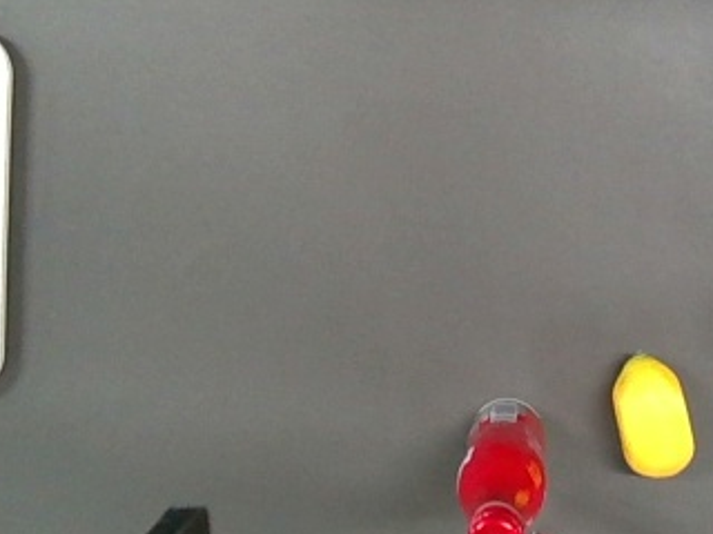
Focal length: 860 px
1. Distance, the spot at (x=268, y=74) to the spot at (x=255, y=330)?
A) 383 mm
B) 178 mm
B
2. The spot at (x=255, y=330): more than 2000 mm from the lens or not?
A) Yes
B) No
B
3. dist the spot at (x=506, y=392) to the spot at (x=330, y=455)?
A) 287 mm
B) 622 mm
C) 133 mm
C
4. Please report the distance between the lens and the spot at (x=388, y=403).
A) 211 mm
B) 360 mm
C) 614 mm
C
